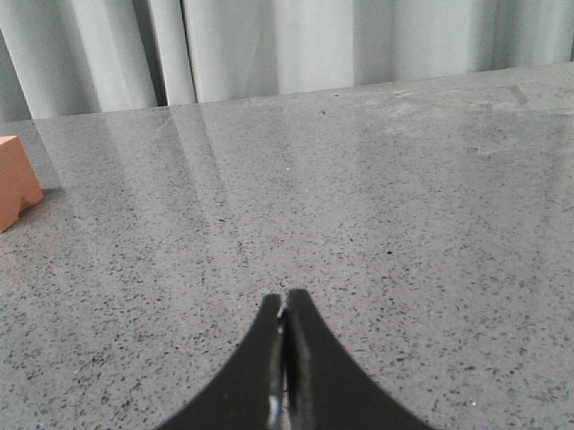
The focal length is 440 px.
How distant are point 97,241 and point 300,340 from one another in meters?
0.274

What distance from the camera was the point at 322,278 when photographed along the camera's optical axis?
0.257 m

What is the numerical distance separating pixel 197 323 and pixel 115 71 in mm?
511

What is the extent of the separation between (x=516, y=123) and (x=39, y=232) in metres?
0.437

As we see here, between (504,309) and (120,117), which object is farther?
(120,117)

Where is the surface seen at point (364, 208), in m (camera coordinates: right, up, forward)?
(0.059, -0.003, 0.322)

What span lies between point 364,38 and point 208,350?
1.665 feet

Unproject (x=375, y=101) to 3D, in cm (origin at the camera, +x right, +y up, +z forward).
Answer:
(11.4, 12.9, 55.3)

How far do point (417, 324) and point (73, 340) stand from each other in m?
0.177

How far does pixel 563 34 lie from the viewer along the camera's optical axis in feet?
1.942

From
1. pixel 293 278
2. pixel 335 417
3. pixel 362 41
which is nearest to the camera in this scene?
pixel 335 417

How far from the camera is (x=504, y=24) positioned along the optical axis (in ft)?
1.983

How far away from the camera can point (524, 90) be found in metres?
0.521

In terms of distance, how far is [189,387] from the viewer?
20.0 cm

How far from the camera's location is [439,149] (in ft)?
1.312

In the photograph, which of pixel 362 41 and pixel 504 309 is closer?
pixel 504 309

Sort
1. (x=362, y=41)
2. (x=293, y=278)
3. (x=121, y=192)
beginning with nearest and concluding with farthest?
(x=293, y=278)
(x=121, y=192)
(x=362, y=41)

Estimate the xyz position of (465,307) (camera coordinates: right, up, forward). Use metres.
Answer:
(0.091, -0.052, 0.223)

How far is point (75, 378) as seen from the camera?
8.33 inches

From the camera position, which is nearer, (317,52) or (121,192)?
(121,192)

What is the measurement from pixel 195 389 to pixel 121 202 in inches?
8.71

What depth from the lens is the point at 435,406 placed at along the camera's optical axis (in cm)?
17.8

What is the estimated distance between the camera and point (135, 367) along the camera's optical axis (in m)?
0.213
